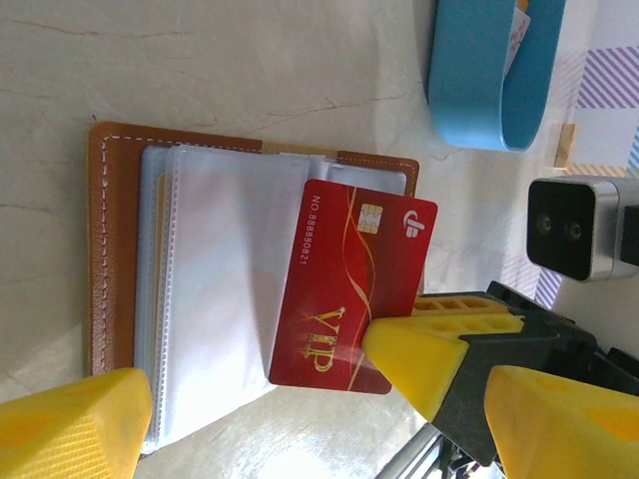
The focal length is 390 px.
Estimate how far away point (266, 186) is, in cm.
13.2
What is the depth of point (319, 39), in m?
0.15
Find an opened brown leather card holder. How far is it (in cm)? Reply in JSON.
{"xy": [110, 250], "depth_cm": 10.1}
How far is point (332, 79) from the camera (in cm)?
16.4
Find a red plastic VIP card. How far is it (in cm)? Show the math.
Position in the image: (349, 289)
Edge pixels: (332, 390), (372, 190)
Span in the image = √((372 − 332)² + (390 − 190)²) = 204 px
Real span ≈ 8.5 cm
Distance from the camera = focal length × real span ÷ span in the image = 390 × 8.5 ÷ 204 = 16.2 cm
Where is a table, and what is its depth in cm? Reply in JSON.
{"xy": [199, 70], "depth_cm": 11.8}
